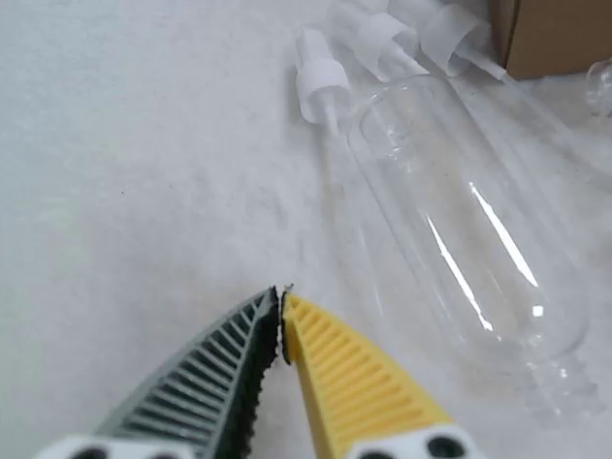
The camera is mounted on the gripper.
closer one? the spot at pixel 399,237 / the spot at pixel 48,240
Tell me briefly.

The spot at pixel 399,237, I think.

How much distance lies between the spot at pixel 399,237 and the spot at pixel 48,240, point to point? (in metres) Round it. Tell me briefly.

About 0.18 m, straight-line.

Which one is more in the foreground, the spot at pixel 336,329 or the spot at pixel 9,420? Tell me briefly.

The spot at pixel 336,329 sits closer.

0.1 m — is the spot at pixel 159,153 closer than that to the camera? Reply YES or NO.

NO

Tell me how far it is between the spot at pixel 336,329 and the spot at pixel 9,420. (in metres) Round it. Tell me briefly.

Straight line: 0.17 m.

